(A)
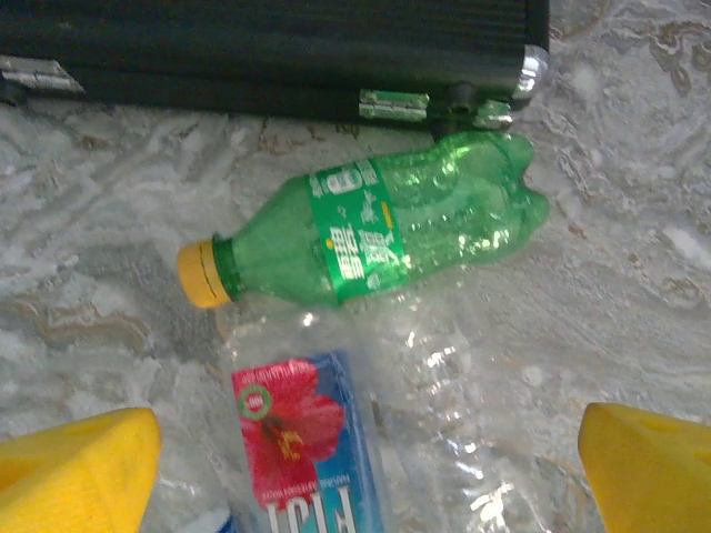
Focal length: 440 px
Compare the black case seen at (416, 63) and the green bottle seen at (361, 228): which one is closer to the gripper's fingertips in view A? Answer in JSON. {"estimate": "green bottle"}
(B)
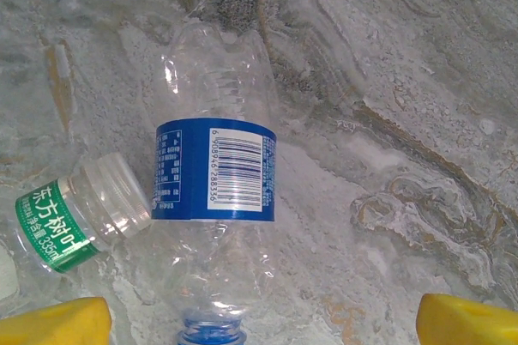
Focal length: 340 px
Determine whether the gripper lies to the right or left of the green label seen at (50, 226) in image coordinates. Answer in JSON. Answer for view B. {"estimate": "right"}
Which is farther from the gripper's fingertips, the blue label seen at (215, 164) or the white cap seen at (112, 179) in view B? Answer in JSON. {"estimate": "white cap"}
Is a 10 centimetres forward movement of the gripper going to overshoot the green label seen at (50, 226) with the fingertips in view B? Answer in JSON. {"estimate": true}
